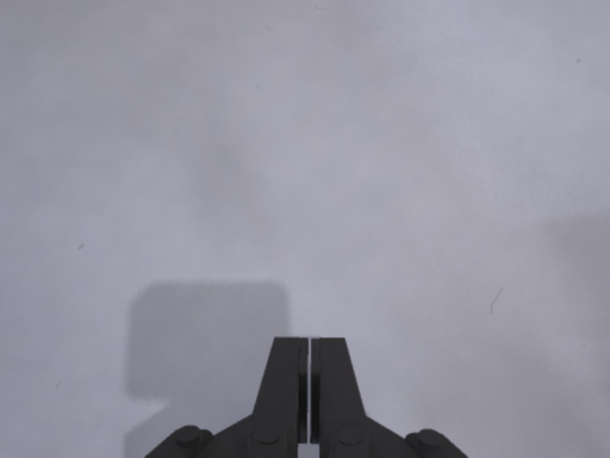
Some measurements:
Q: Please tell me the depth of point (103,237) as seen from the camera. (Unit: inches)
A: About 7.3 in
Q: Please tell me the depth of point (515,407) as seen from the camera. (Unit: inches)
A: About 5.9 in
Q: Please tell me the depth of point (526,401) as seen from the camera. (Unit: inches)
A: About 5.9 in
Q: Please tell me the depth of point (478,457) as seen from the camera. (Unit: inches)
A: About 5.7 in
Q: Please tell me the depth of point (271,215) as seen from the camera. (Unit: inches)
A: About 7.3 in
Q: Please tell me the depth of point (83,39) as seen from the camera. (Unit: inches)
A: About 9.2 in
